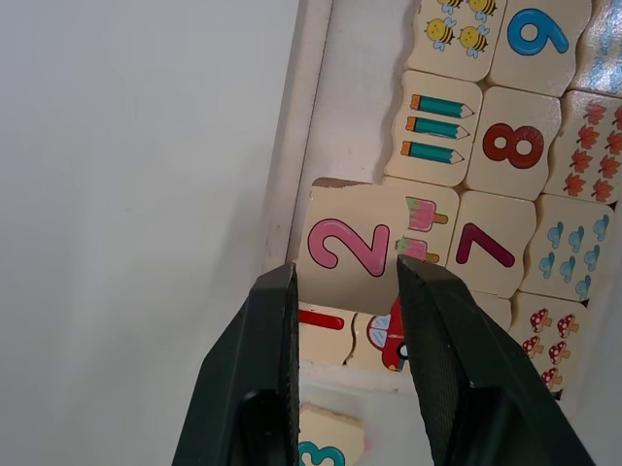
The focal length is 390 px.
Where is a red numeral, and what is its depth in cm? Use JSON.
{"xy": [526, 133], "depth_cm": 13.1}
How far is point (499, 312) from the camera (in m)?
0.141
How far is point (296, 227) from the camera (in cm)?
13.7
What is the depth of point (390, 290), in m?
0.099
